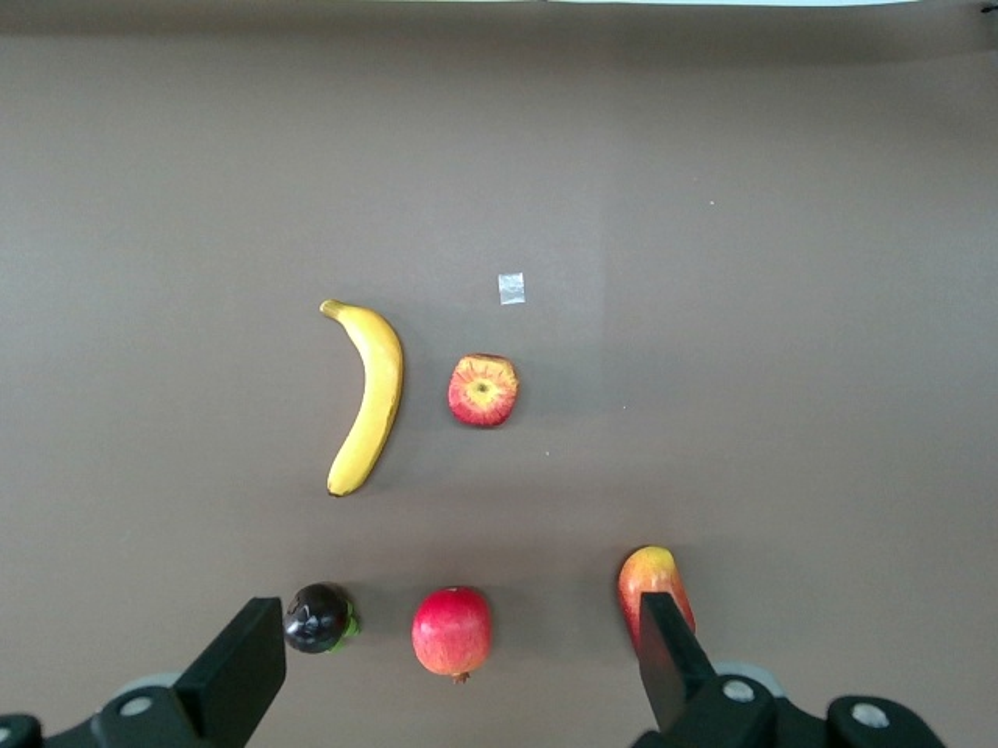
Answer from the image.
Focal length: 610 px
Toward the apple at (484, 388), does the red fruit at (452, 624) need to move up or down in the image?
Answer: Up.
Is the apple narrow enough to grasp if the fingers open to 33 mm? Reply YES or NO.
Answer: NO.
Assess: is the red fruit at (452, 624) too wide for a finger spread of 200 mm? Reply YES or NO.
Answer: NO.
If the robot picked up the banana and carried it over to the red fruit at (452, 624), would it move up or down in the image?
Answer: Down.
